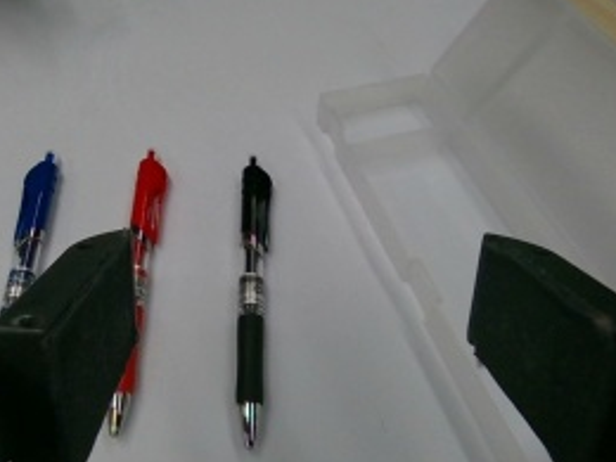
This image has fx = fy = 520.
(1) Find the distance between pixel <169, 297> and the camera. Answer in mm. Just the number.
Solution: 234
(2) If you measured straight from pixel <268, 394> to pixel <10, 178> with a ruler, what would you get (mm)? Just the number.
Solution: 179
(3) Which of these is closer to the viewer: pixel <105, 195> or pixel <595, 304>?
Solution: pixel <595, 304>
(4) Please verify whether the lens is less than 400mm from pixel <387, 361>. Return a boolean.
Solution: True
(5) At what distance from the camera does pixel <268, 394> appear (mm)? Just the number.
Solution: 215
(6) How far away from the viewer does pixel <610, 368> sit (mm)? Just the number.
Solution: 73
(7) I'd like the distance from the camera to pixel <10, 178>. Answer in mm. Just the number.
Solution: 262
